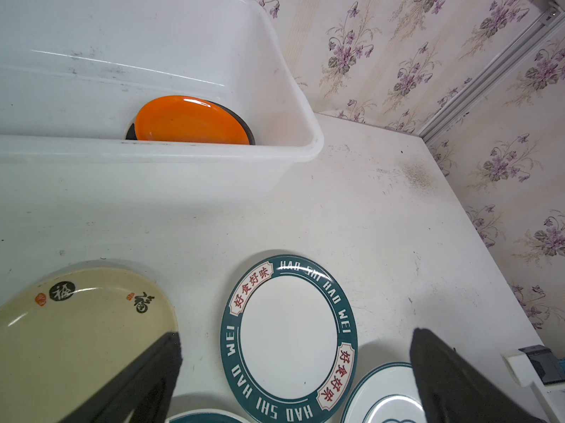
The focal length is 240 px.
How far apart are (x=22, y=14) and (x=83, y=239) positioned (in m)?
0.290

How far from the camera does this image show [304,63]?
20.25 inches

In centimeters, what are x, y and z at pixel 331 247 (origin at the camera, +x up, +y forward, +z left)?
(-5.6, 39.5, -8.3)

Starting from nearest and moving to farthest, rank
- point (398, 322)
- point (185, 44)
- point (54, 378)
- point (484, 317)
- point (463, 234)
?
point (54, 378)
point (398, 322)
point (185, 44)
point (484, 317)
point (463, 234)

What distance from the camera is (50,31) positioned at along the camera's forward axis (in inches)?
13.42

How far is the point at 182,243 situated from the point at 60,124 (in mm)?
213

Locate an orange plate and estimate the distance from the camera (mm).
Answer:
(191, 121), 375 mm

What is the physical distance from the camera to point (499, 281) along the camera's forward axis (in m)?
0.533

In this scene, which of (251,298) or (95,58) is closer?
(251,298)

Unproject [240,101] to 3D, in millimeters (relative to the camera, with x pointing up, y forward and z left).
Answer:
(195, 453, 78)

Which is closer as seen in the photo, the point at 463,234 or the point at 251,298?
the point at 251,298

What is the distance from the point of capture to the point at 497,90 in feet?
2.023

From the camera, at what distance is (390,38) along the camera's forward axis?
20.21 inches

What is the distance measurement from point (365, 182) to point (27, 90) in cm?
55.3

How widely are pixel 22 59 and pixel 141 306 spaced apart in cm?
35.9

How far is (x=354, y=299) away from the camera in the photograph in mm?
364

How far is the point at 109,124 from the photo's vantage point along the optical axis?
0.350m

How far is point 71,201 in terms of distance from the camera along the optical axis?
212 millimetres
